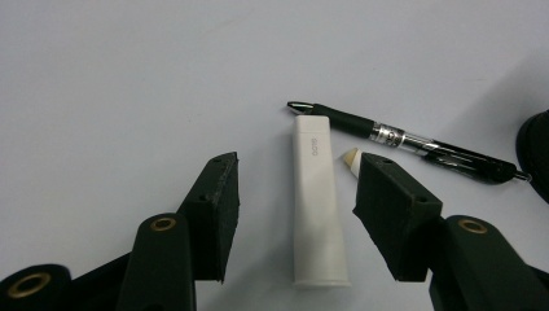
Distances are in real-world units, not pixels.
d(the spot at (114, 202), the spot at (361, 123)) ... 148 millimeters
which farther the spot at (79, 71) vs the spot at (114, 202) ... the spot at (79, 71)
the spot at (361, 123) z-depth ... 169 millimeters
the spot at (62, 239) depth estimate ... 143 millimeters
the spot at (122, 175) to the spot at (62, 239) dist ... 42 millimeters
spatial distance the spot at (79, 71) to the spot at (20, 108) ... 41 millimeters
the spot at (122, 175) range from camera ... 159 millimeters
